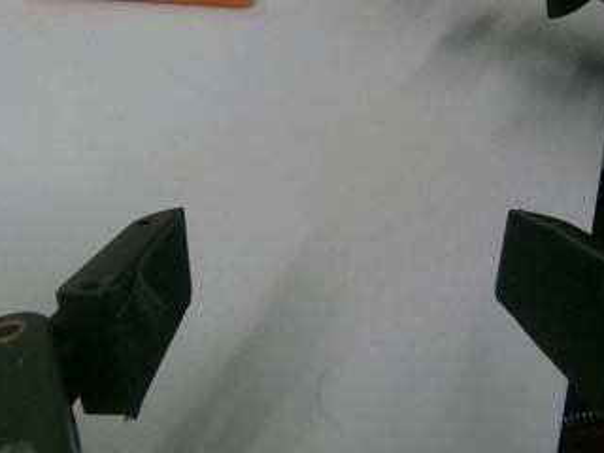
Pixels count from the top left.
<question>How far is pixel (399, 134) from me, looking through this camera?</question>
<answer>Roughly 23.3 cm.</answer>
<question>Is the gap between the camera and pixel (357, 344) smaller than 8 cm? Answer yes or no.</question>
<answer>No</answer>
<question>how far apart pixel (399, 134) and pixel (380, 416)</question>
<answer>That's roughly 15.1 cm.</answer>
